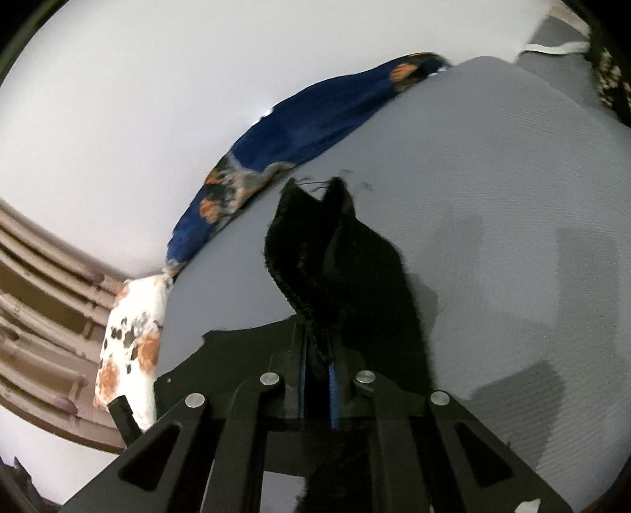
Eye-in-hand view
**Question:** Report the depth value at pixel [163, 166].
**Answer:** Maybe 21.6 inches.

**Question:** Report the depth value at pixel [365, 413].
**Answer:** Maybe 2.4 inches.

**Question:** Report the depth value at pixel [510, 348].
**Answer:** Maybe 5.4 inches.

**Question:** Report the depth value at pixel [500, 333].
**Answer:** Maybe 5.8 inches.

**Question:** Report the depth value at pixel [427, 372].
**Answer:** Maybe 6.9 inches.

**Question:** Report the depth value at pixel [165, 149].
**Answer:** Maybe 19.9 inches.

